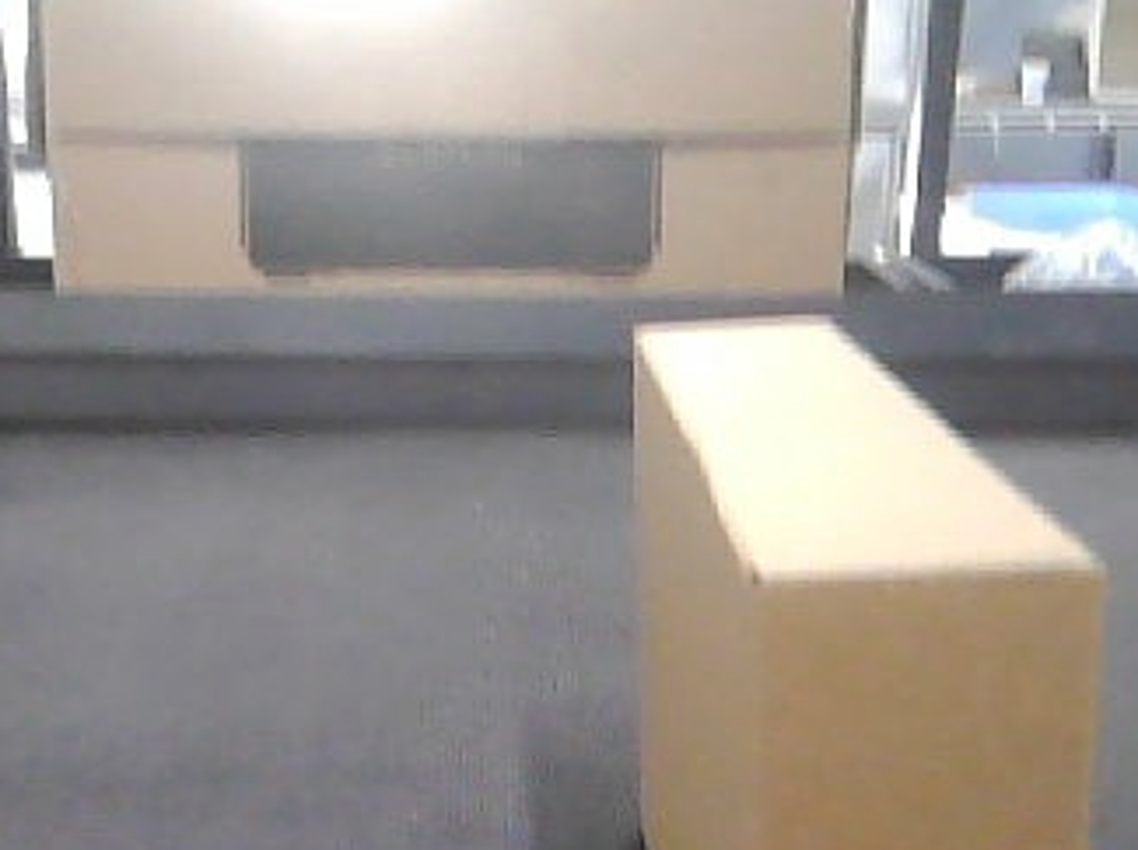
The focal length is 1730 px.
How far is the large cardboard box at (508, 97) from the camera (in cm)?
99.3
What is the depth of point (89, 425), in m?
1.033
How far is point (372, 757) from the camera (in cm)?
57.3
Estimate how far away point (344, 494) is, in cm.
88.9
